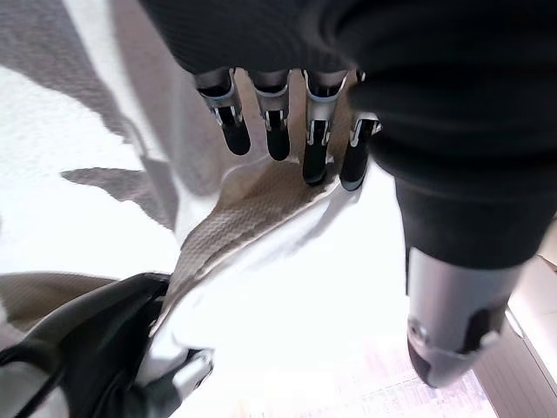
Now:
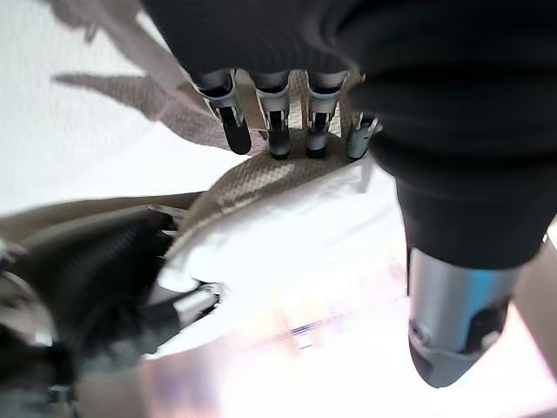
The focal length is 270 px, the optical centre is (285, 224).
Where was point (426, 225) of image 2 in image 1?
on the gripper
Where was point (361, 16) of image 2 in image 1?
on the gripper
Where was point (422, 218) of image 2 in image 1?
on the gripper
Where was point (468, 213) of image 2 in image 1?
on the gripper
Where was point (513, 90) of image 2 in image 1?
on the gripper
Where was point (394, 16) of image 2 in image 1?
on the gripper
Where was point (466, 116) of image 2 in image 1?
on the gripper
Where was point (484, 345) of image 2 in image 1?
on the gripper
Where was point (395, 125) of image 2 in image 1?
on the gripper
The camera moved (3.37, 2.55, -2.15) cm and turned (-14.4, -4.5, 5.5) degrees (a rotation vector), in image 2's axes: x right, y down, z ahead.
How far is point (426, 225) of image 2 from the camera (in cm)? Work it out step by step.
Same point in image 1: it moves with the camera, so can't triangulate
Depth by eye: about 7.6 cm
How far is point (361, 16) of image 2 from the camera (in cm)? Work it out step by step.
Same point in image 1: it moves with the camera, so can't triangulate
Depth by eye: about 5.7 cm
